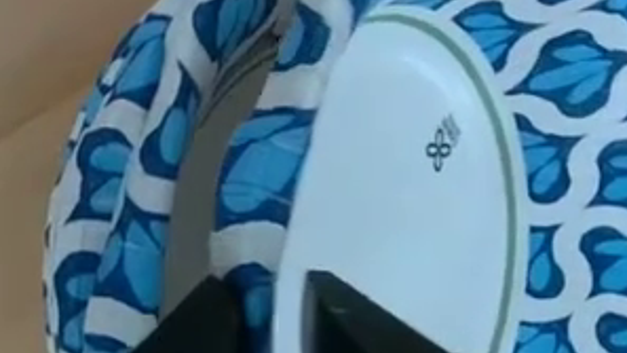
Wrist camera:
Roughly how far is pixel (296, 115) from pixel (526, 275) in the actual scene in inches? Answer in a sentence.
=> distance from pixel (296, 115) to pixel (526, 275) is roughly 5.0 inches
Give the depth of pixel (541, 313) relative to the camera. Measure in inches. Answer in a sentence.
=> The camera sees pixel (541, 313) at a depth of 8.2 inches.
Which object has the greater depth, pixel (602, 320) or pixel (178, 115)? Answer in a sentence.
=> Between pixel (602, 320) and pixel (178, 115), the one lying at greater depth is pixel (602, 320).
